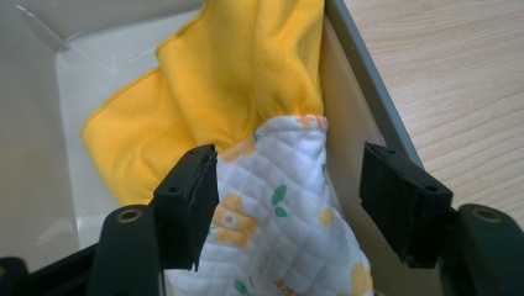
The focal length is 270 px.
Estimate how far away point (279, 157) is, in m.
0.114
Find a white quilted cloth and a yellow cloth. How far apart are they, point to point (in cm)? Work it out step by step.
White quilted cloth: at (281, 249), depth ≈ 11.4 cm
Yellow cloth: at (235, 78), depth ≈ 12.8 cm
Offset in the image plane ≈ 8.0 cm
Depth offset = 12.8 − 11.4 = 1.4 cm
Distance = √(offset in the image plane² + depth offset²) = √(8.0² + 1.4²) = 8.1 cm
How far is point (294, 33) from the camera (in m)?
0.108
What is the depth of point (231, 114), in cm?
14.3
